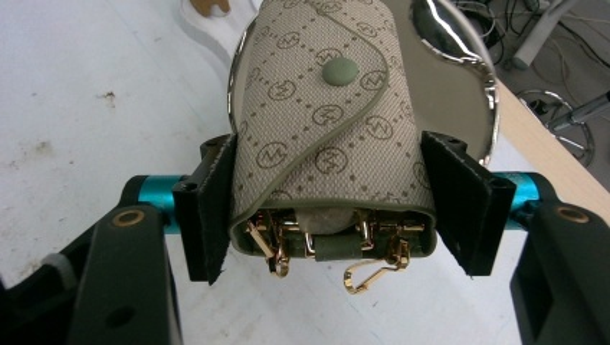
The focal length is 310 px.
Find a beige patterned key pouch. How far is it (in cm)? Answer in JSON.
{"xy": [333, 196], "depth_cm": 8.6}
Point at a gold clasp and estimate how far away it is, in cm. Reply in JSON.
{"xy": [399, 258], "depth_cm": 9.2}
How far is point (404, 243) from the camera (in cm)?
9.3
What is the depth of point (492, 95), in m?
0.133
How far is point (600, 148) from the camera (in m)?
1.149
